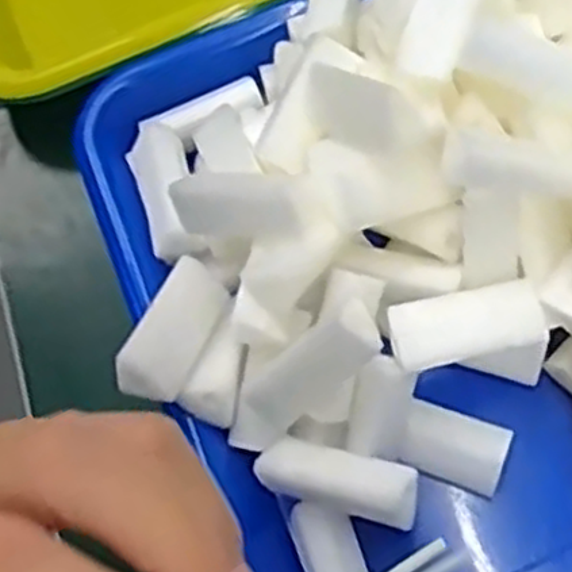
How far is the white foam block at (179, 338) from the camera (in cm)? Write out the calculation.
Edge pixels: (206, 266), (124, 394)
Actual span ~ 4.7 cm
Apparent span = sqrt((206 - 124)**2 + (394 - 266)**2) = 152 px
Focal length ~ 920 px
Depth = focal length * actual span / apparent span = 920 * 4.7 / 152 = 28.4 cm
